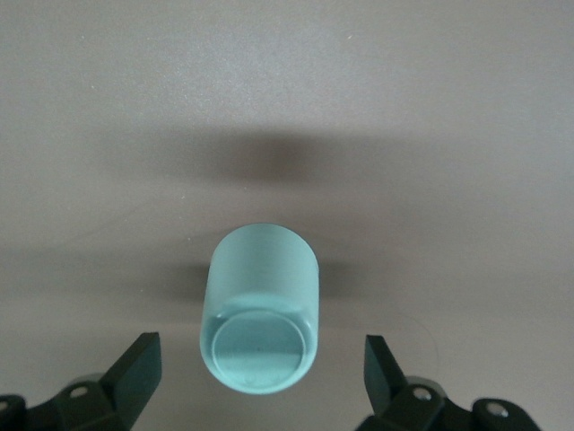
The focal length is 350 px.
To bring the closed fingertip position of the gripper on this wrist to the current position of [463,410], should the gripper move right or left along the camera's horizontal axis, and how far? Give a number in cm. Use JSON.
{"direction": "right", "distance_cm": 6.4}

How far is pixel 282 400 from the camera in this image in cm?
27.4

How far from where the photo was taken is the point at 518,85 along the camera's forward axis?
0.21m

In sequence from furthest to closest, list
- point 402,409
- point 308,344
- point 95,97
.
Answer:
point 95,97, point 308,344, point 402,409

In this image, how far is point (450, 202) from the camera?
234 millimetres

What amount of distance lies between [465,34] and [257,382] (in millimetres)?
228

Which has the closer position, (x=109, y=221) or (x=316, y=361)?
(x=109, y=221)

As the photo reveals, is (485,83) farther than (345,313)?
No

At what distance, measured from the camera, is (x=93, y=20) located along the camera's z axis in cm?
19.5

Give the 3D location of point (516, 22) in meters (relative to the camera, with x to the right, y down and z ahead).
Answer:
(0.135, -0.115, 0.204)

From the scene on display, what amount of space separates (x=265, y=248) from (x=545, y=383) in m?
0.26

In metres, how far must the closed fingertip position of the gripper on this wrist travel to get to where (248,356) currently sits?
0.01

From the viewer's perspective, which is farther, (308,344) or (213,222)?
(213,222)

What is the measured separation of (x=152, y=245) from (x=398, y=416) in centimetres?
18.8

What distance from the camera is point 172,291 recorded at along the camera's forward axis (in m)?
0.24

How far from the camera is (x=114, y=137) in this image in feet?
0.70

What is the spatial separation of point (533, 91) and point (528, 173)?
0.05 m

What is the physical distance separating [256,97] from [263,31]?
1.44 inches

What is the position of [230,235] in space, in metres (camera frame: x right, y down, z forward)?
(-0.039, 0.012, 0.230)

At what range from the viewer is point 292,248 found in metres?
0.21

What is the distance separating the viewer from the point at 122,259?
0.773 ft

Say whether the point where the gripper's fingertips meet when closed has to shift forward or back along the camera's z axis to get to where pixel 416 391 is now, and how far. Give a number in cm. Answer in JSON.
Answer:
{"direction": "back", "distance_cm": 5.8}

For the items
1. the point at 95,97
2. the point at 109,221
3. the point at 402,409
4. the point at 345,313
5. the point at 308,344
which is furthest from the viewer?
the point at 345,313

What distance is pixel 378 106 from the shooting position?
0.21 meters

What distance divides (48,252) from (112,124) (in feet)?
0.33

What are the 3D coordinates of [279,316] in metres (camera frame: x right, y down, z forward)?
(-0.005, 0.046, 0.160)

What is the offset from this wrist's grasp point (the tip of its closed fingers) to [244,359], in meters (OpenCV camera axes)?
(-0.010, 0.008, 0.000)
